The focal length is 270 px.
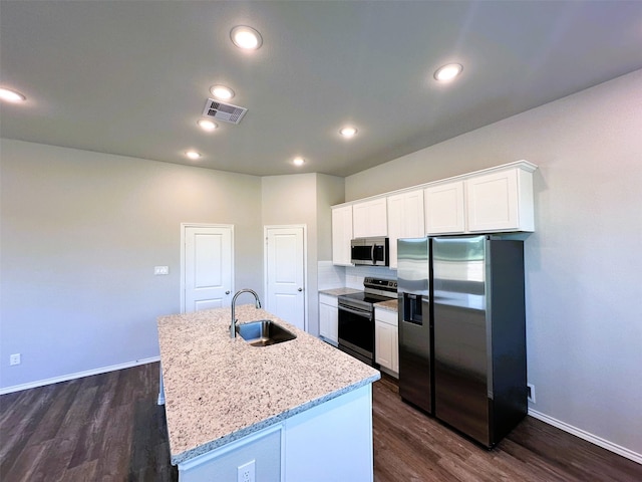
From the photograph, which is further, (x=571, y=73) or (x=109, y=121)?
(x=109, y=121)

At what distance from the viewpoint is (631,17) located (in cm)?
154

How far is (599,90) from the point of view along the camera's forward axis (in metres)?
2.17

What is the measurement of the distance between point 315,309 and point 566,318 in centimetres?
314

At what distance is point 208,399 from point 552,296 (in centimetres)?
286

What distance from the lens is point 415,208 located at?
322cm

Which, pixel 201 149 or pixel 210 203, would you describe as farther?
pixel 210 203

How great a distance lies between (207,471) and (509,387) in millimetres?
2437

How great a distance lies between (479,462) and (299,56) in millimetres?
3192

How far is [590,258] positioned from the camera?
2.21 m

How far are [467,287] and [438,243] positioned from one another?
18.1 inches

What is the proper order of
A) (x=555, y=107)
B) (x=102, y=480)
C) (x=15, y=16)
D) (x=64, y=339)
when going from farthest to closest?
(x=64, y=339) > (x=555, y=107) > (x=102, y=480) > (x=15, y=16)

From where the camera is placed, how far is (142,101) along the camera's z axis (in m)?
2.34

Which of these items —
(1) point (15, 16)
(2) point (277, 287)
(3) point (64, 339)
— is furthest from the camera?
(2) point (277, 287)

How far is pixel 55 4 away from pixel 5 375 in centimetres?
387

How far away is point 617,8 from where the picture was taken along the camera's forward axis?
1.48m

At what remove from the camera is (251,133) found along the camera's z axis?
3004 mm

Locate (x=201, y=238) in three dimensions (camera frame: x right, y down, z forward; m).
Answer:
(-1.89, -0.04, 4.23)

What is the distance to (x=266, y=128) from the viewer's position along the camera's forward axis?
2877 mm

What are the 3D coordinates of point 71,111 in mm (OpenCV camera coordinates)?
(-2321, -1200, 2502)

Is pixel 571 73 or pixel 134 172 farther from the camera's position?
pixel 134 172

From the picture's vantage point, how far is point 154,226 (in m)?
3.90

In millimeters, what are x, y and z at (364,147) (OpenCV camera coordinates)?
(562, -1207, 3459)
